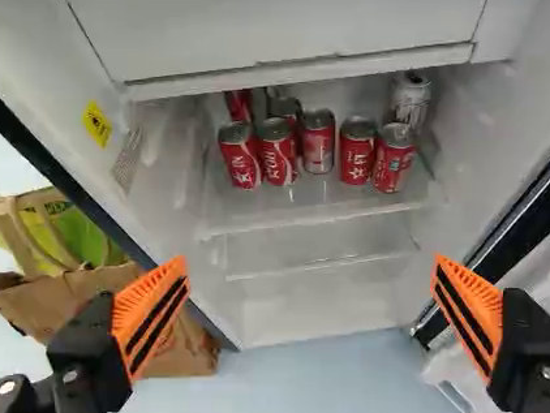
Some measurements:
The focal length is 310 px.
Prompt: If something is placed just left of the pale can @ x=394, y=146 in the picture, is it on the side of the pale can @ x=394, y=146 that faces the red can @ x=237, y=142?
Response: Yes.

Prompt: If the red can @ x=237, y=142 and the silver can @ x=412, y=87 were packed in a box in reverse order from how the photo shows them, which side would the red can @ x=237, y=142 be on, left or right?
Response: Right.

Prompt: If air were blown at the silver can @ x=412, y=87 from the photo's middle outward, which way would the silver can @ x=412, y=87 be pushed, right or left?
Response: Right.

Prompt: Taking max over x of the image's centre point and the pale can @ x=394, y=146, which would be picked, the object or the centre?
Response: The object.

